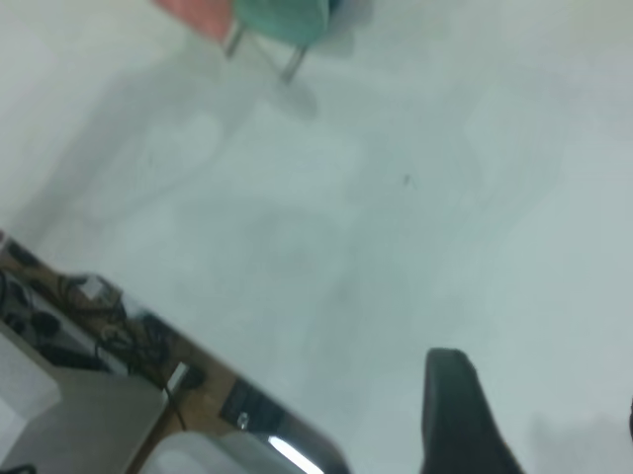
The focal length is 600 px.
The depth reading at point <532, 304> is 19.5 in.
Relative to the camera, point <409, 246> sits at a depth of 21.5 in.
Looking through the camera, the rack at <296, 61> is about 25.6 in away.
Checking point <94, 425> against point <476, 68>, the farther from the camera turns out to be point <94, 425>.
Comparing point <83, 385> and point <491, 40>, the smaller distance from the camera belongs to point <491, 40>.
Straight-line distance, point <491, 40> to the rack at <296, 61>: 7.9 in.
